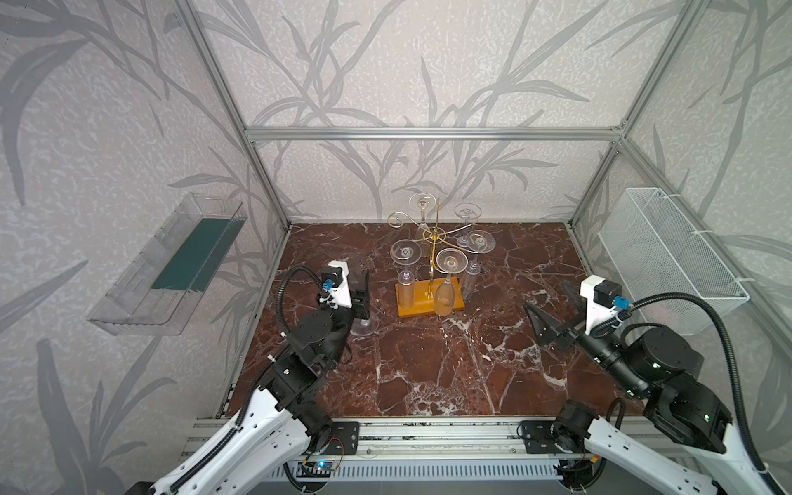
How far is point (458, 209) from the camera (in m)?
0.804
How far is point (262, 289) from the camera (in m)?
1.087
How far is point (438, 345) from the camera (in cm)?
90.8
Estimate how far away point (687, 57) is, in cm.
76.2
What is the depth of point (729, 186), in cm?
66.9
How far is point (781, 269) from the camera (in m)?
0.573
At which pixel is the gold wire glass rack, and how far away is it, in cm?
(434, 236), 76.0 cm
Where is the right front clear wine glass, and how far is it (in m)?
(478, 242), 0.720 m
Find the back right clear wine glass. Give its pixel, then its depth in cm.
(465, 211), 80.1 cm
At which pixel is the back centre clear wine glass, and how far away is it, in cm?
(423, 201), 81.2 cm
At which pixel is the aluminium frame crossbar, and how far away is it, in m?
(251, 133), 0.953 m
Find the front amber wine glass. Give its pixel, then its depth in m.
(451, 261), 0.689 m
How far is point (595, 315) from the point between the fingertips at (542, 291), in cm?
11.2
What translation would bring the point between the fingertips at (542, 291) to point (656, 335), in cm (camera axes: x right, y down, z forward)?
8.6, 3.5, -16.8
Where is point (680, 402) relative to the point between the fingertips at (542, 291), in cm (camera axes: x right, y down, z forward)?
12.7, 13.2, -15.7
